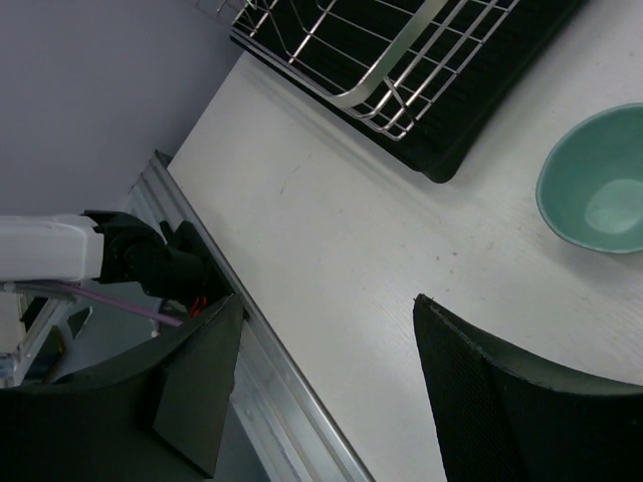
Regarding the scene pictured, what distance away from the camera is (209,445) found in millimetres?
109

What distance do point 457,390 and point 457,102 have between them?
27.8cm

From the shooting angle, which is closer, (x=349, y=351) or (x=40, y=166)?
(x=349, y=351)

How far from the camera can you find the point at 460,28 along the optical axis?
33.1 centimetres

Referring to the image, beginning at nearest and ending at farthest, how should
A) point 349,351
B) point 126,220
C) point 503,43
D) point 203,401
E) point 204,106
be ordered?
point 203,401 → point 503,43 → point 349,351 → point 126,220 → point 204,106

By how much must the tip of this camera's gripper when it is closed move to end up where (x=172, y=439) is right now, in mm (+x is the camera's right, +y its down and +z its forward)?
(-32, 23, -65)

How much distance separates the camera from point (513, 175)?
325mm

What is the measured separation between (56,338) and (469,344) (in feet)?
2.712

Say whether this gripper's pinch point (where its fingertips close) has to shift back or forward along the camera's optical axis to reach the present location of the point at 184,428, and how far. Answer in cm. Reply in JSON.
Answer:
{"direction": "back", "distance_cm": 5.9}

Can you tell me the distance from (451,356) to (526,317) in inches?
8.85

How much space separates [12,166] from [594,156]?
2.402 ft

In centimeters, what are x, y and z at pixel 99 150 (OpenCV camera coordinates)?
(-37.6, -15.9, 64.0)

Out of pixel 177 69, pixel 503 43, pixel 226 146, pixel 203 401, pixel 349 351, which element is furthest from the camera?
pixel 177 69

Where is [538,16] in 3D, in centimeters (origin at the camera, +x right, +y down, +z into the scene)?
(15.9, -17.6, 29.8)

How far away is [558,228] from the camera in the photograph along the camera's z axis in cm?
24.3

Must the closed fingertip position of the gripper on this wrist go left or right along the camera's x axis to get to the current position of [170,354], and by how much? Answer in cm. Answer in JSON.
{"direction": "left", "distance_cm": 3.4}

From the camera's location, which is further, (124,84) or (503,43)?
(124,84)

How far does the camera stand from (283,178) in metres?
0.486

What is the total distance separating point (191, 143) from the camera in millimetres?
634

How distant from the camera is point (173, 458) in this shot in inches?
3.34

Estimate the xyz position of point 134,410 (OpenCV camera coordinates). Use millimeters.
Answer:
(-34, 29, 69)

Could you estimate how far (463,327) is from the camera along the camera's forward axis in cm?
10.7

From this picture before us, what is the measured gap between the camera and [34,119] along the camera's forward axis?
1.853 feet

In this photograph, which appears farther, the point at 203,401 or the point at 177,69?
the point at 177,69

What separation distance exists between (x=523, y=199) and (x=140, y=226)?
1.202ft

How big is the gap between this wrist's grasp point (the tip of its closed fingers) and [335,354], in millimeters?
246

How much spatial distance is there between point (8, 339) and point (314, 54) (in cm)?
84.6
